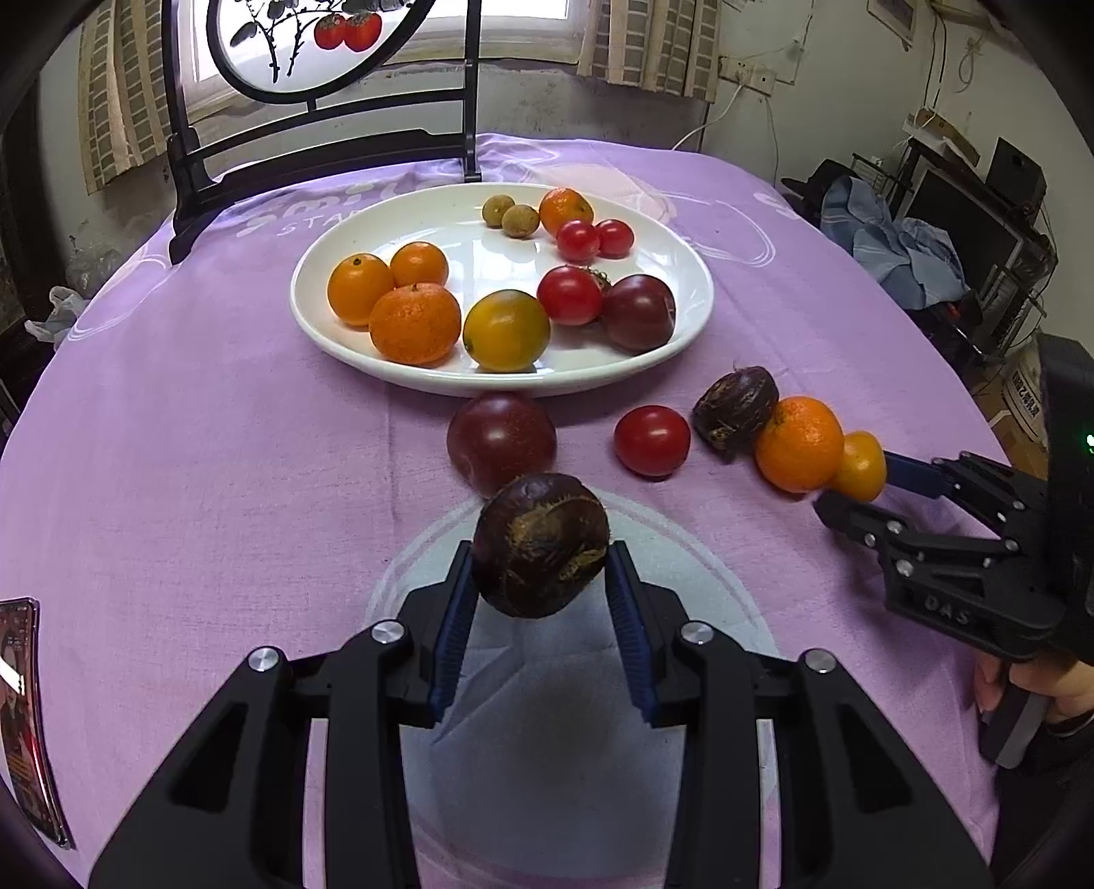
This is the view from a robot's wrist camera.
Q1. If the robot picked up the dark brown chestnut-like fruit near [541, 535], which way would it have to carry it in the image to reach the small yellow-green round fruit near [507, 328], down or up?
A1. Up

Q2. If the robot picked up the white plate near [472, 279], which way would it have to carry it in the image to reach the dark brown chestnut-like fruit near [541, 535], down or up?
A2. Down

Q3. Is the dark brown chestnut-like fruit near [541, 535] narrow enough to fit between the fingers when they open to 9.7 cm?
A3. Yes

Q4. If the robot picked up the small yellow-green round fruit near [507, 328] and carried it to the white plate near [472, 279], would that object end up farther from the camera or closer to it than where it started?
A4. Farther

